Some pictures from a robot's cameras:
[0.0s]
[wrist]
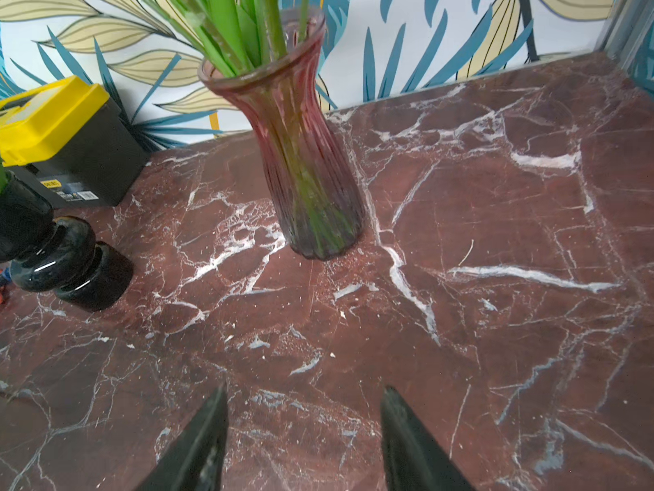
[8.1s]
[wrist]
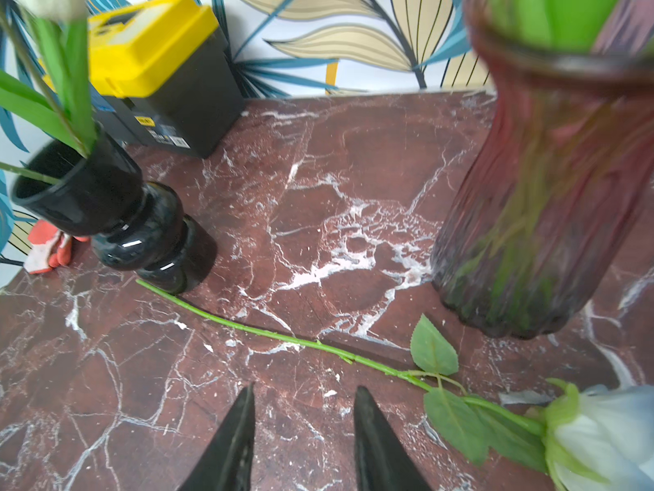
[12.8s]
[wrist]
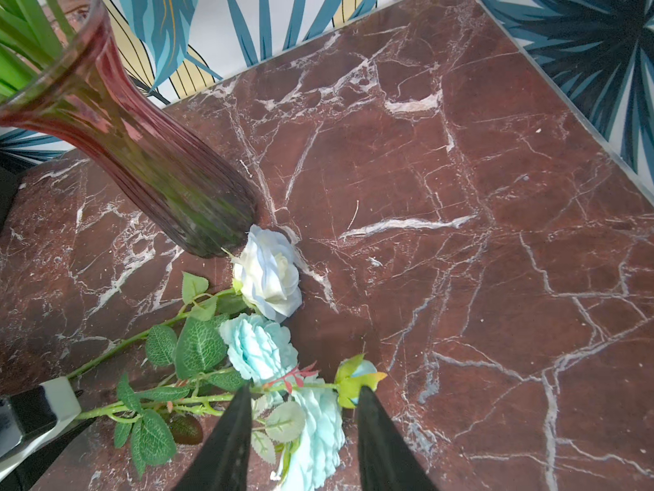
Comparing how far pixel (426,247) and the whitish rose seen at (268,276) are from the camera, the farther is pixel (426,247).
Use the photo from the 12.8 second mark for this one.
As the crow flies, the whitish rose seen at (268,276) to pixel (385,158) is 191 mm.
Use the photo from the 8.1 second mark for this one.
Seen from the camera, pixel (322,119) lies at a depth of 445 mm.
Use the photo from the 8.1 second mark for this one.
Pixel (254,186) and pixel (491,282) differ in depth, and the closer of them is pixel (491,282).
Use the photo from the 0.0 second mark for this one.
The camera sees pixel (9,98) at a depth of 506 mm.
